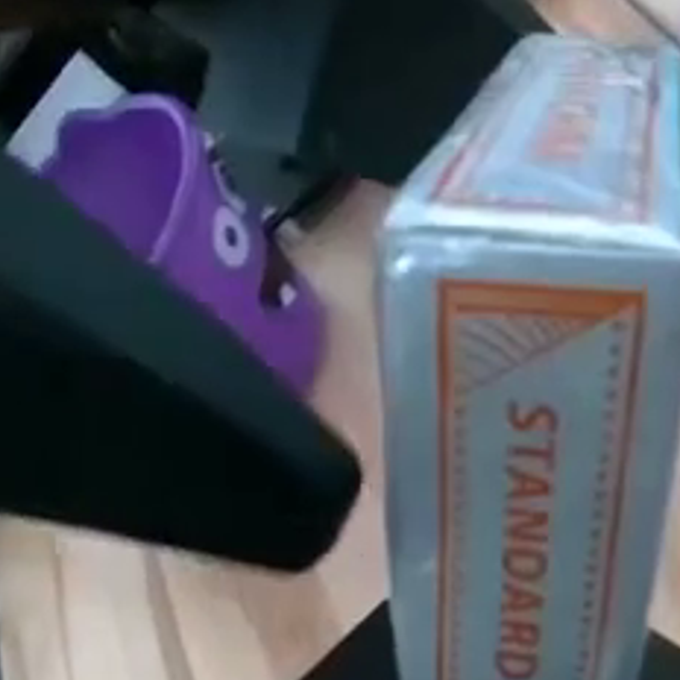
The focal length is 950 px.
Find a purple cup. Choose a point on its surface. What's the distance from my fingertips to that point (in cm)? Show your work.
Where the fingertips would meet: at (501, 640), depth ≈ 10.9 cm
Purple cup: at (136, 174), depth ≈ 49.4 cm
Forward = object depth - fingertip depth = 49.4 - 10.9 = 38.5 cm
Right of the fingertips ≈ -15.3 cm
Down from the fingertips ≈ -17.7 cm
Total distance = √(forward² + right² + down²) = √(38.5² + (-15.3)² + (-17.7)²) = 45.1 cm
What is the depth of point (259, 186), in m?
0.59
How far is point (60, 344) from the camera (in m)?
0.06
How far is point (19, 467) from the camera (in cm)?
6.8
